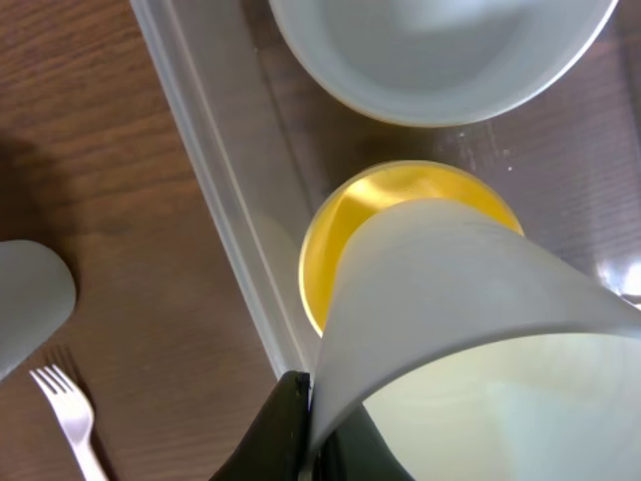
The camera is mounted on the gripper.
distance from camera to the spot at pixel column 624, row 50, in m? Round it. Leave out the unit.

0.20

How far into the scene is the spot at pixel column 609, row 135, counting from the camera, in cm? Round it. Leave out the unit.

21

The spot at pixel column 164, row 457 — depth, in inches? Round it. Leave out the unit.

11

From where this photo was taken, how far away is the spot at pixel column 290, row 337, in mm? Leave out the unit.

250

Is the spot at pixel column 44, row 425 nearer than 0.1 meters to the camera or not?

nope

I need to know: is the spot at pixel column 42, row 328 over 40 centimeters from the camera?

nope

